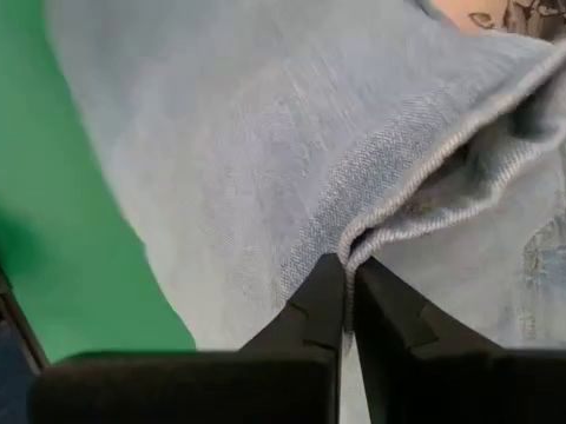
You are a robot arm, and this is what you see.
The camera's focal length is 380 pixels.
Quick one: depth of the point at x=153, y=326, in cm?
33.5
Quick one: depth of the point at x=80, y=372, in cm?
3.5
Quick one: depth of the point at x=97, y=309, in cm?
33.8
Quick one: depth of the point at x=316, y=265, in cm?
9.5
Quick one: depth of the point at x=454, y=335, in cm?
6.1
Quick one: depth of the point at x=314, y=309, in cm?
7.1
